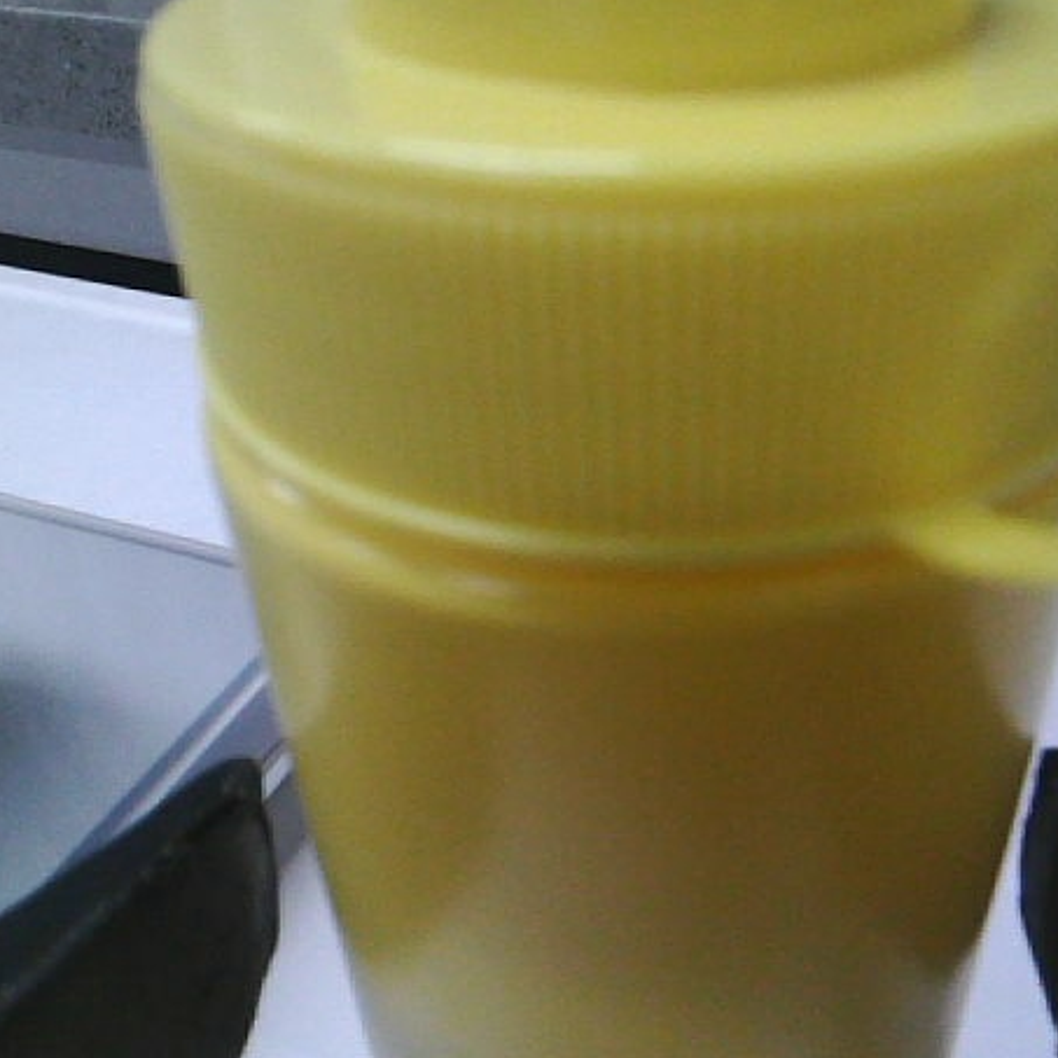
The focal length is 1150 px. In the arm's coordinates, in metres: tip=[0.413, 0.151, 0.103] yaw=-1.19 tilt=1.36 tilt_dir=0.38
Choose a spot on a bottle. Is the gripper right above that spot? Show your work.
Bottle: at (655, 580)
Where the gripper would land: (677, 842)
Gap right in the image ≈ -0.001 m
Gap up in the image ≈ -0.023 m, after correcting for the viewing angle (in raw pixels, the point is above the landing spot)
Image right, in the arm's axes = (cos(yaw), sin(yaw)) = (cos(-1.19), sin(-1.19)) = (0.372, -0.928)
Image up, in the arm's axes = (-sin(yaw), cos(yaw)) = (0.928, 0.372)
Move = gap right · image right + gap up · image up = -0.001 · (0.372, -0.928) + (-0.023) · (0.928, 0.372) = (-0.022, -0.008) m
Target = tip + move = (0.413, 0.151) + (-0.022, -0.008) = (0.391, 0.143) m
Length of the move = √((-0.022)² + (-0.008)²) = 0.023 m
Lined up (within 0.02 m)? 0.023 ≥ 0.02, so no
